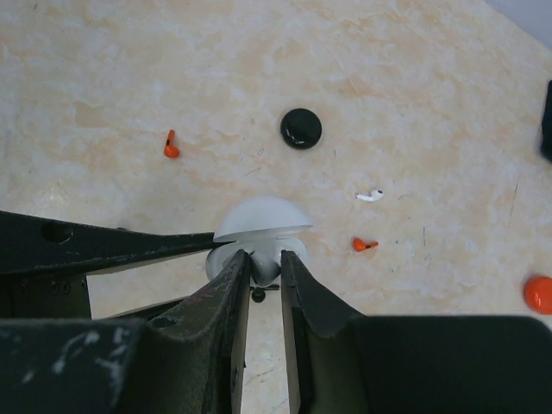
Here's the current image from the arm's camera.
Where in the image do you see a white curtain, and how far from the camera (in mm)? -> Not in frame.
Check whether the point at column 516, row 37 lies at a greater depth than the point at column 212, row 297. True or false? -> True.
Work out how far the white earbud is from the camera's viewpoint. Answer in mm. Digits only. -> 410
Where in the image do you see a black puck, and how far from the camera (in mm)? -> column 300, row 128, 386 mm
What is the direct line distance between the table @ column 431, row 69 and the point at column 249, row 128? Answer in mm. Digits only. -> 272
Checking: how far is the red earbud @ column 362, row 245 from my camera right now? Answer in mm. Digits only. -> 389
